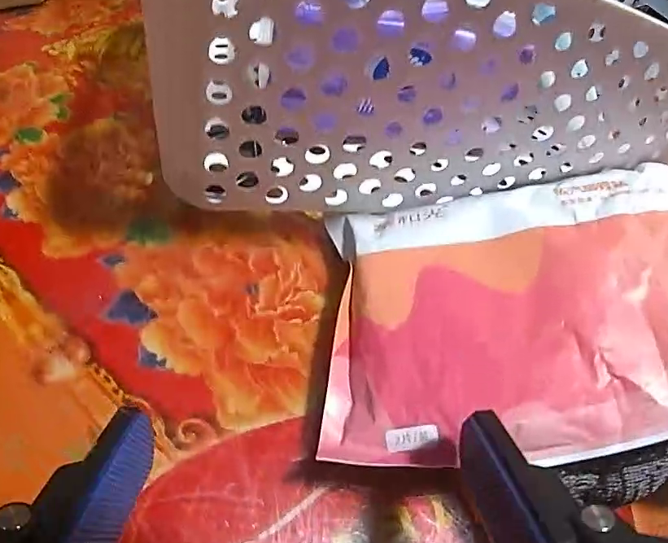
How far is the point at column 326, row 157 from me, looking through this camera?
1: 17.2 cm 2: 3.8 cm 3: 6.3 cm 4: 10.4 cm
1

distance camera the point at column 659, row 225
1: 14.9 cm 2: 3.4 cm 3: 7.1 cm 4: 31.1 cm
1

Order the point at column 558, row 328 and the point at column 210, row 325 by distance to the camera: which is closest?
1: the point at column 558, row 328 2: the point at column 210, row 325
1

Please identify which of the point at column 510, row 514 and the point at column 570, row 166 is nearest the camera.
1: the point at column 570, row 166 2: the point at column 510, row 514
2

For this image, is the point at column 169, row 412 less than 21 cm away from the camera?
1: Yes 2: No
1

How far is the point at column 210, row 325 away from the point at column 510, row 514?
1: 11.9 cm 2: 1.3 cm 3: 5.6 cm 4: 2.7 cm
1

